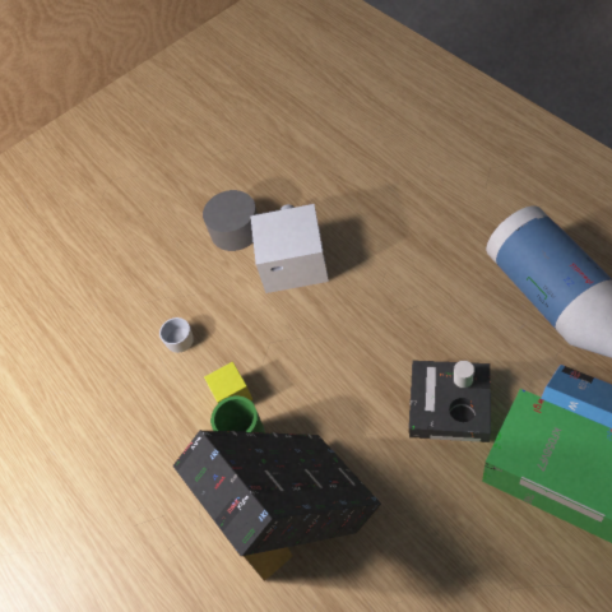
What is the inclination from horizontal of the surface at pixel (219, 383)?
0°.
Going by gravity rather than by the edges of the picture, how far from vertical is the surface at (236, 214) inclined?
90°.
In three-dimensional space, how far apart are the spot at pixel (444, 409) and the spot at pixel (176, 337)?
27.5 cm.
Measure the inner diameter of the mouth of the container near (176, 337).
2.8 cm.
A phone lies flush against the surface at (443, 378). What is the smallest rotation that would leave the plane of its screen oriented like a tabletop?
0°.
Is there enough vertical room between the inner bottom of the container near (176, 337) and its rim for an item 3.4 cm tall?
No.
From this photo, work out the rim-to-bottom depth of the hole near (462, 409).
1.6 cm.
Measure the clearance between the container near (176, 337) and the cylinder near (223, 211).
10.1 cm.
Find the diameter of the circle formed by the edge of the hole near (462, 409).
2.3 cm.
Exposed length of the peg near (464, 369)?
2.0 cm.
